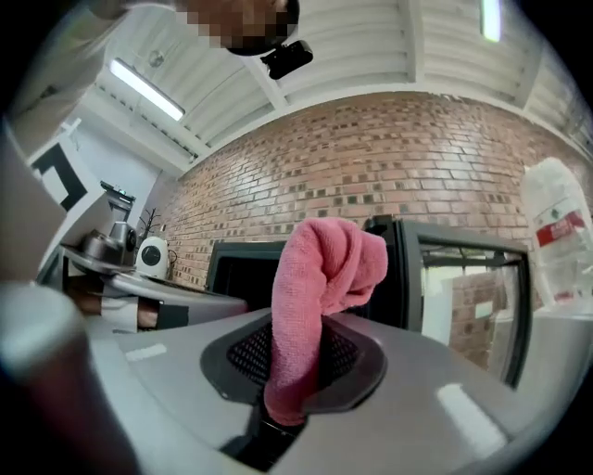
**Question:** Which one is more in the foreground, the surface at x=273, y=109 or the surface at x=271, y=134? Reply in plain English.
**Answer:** The surface at x=271, y=134 is closer.

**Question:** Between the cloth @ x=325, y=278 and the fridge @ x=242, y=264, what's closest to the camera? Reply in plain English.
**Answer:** Should be the cloth.

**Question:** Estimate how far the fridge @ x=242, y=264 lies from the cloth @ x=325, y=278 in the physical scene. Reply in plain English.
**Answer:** Roughly 28.0 cm in a straight line.

